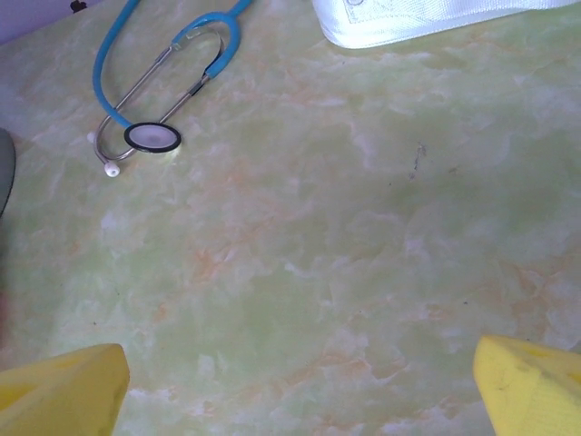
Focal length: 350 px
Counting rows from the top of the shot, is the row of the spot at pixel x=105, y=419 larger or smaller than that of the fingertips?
larger
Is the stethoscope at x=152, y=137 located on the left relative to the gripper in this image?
yes
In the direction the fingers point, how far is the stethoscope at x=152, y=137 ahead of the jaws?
9.2 inches
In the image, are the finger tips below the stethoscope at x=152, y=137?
yes
